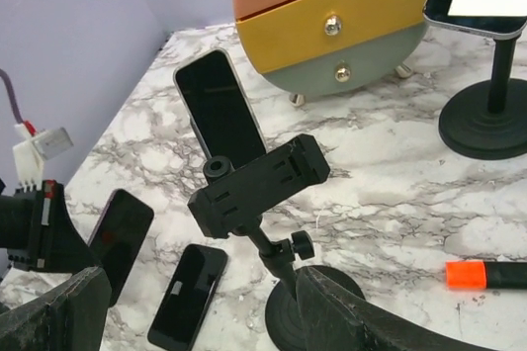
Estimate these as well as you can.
### Does a rightward nudge carry the small stand @ 483,125 away from the centre or toward the centre of the image?
away from the centre

### If the black phone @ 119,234 were slid right in the camera's view with the gripper held still, would the two get closer?
yes

